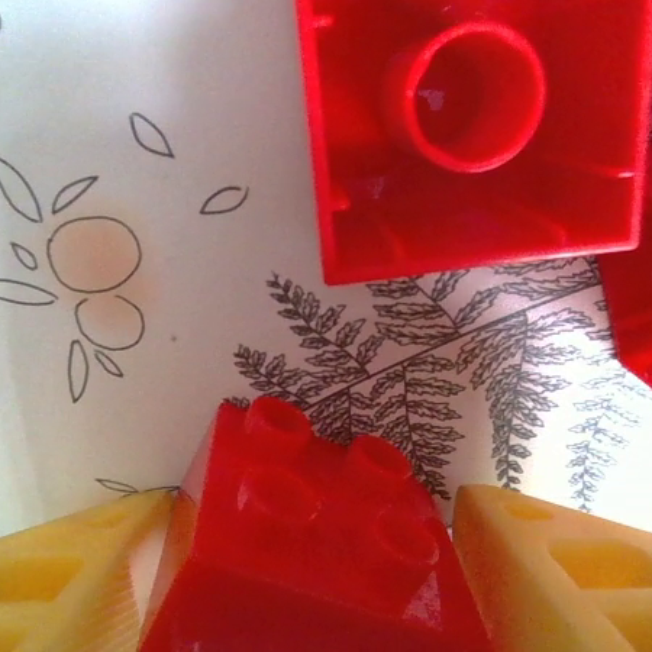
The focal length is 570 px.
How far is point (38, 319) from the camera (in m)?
0.08
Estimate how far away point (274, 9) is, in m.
0.07
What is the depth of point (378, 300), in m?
0.08
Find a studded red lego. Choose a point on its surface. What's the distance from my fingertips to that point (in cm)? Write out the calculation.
Where the fingertips would meet: at (317, 511), depth ≈ 9.4 cm
Studded red lego: at (480, 86), depth ≈ 5.9 cm
Forward = object depth - fingertip depth = 5.9 - 9.4 = -3.5 cm
Right of the fingertips ≈ 1.6 cm
Down from the fingertips ≈ -5.7 cm
Distance = sqrt(forward^2 + right^2 + down^2) = sqrt((-3.5)^2 + 1.6^2 + (-5.7)^2) = 6.9 cm
